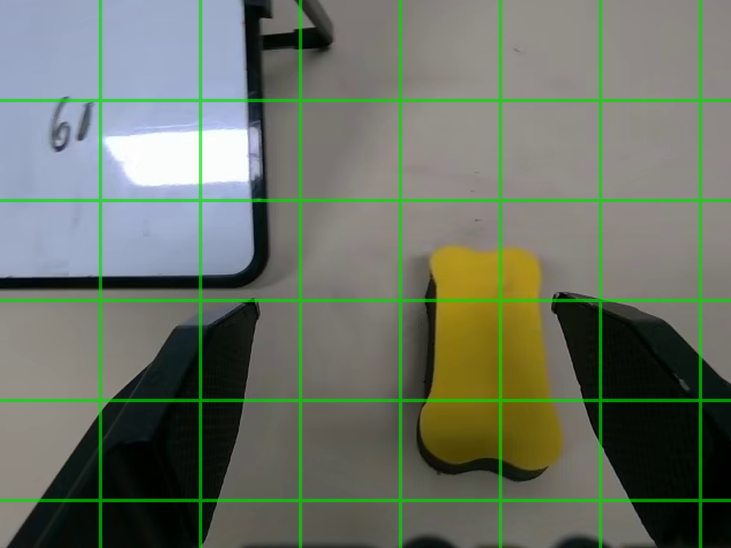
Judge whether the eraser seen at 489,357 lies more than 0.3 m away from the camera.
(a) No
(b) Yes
(a) No
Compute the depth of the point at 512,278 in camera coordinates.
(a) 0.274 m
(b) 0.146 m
(b) 0.146 m
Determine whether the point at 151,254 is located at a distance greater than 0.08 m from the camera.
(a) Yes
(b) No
(a) Yes
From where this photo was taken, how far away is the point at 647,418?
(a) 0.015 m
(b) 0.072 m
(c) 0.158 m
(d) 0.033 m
(b) 0.072 m
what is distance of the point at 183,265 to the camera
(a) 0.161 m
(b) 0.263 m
(a) 0.161 m
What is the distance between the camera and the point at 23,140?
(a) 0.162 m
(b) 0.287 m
(a) 0.162 m
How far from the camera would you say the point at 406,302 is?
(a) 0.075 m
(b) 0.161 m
(b) 0.161 m
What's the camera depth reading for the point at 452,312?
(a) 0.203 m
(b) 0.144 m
(b) 0.144 m
